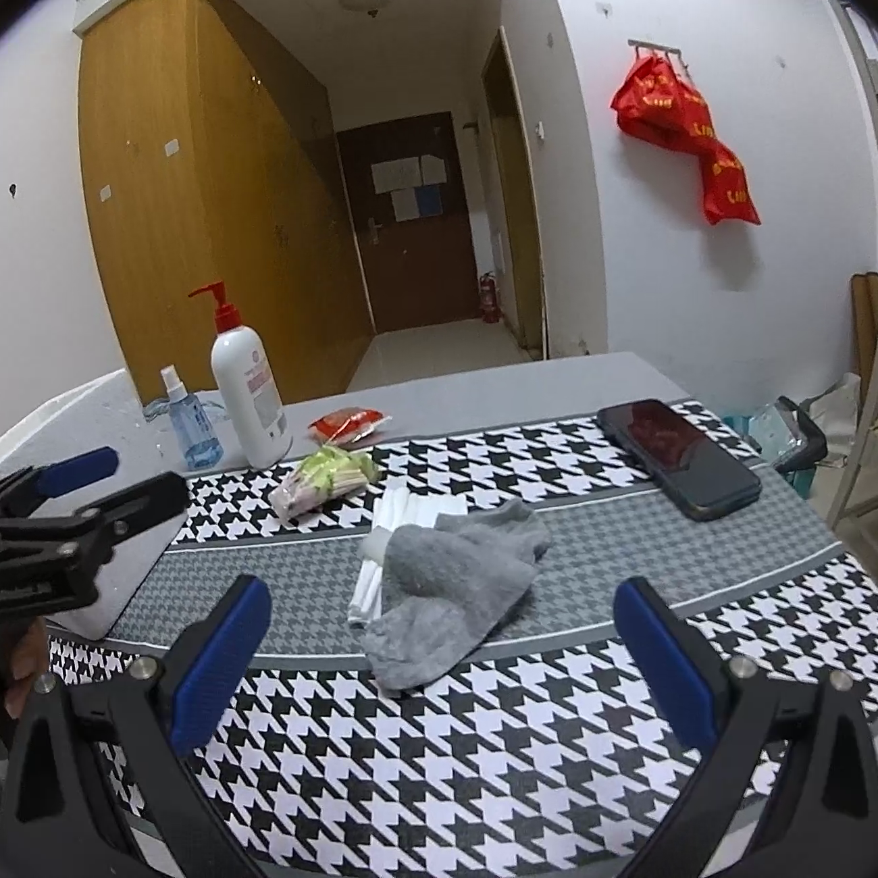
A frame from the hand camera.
[request] Which of the black phone or the crumpled grey sock is the shorter distance from the camera?
[reply] The crumpled grey sock
[request] Which of the folded white tissue pack or the small blue spray bottle seen at (194, 425) is the shorter distance from the camera?
[reply] The folded white tissue pack
[request] Which of the red packet or the houndstooth cloth is the shorter distance from the camera?
[reply] The houndstooth cloth
[request] What's the depth of the white pump bottle seen at (248, 398) in this frame? In m, please. No need to be exact.
[reply] 0.37 m
[request] Estimate the crumpled grey sock's real width, not how big it looks in the image. In m, please. No need to be exact.
[reply] 0.07 m
[request] What is the Euclidean distance between the white pump bottle seen at (248, 398) and the folded white tissue pack seen at (400, 512)? In m, please. No need to be exact.
[reply] 0.20 m
